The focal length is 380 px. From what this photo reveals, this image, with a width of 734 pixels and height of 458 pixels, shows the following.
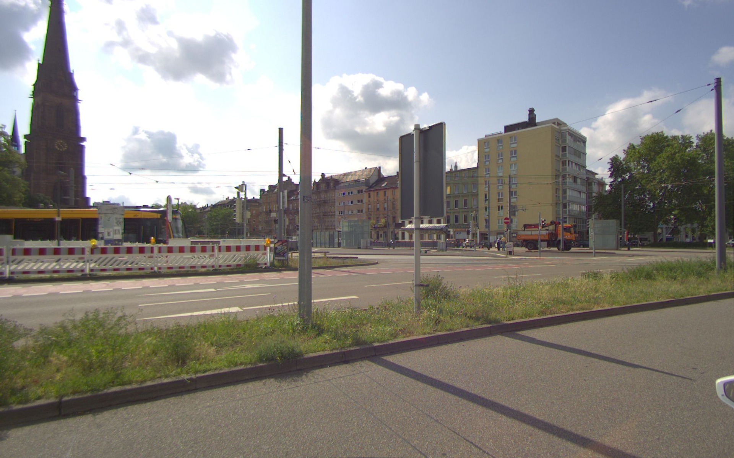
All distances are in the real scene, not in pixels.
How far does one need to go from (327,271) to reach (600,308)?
32.7 feet

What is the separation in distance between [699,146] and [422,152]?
8564 centimetres

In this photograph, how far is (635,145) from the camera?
66663 millimetres

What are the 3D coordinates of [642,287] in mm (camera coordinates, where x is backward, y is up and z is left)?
(-9179, -1322, -6659)

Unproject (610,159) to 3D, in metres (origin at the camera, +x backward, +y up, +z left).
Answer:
(-73.43, 13.61, -46.91)

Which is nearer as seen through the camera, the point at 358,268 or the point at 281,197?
the point at 358,268

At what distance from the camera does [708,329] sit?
5.83 metres

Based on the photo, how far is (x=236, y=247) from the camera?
15.8 m

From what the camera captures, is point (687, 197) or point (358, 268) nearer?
point (358, 268)

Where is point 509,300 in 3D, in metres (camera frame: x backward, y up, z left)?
(-7.50, -1.32, -2.78)

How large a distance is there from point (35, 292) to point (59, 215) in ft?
44.0

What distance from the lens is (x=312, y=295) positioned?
9335mm

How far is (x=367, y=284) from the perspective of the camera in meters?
11.3

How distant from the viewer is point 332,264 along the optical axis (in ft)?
59.4

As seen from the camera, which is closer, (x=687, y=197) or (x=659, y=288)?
(x=659, y=288)

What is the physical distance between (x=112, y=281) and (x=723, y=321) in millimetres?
15043

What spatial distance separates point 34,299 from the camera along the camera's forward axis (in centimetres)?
878

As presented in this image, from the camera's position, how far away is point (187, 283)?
11.2m

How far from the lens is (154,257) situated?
20358 mm

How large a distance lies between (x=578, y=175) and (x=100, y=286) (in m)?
87.2

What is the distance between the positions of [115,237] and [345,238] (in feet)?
130

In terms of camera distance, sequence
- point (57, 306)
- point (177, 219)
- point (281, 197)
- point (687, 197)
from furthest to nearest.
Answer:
point (687, 197)
point (177, 219)
point (281, 197)
point (57, 306)

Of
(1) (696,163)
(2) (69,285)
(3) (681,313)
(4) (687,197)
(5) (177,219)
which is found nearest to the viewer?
(3) (681,313)
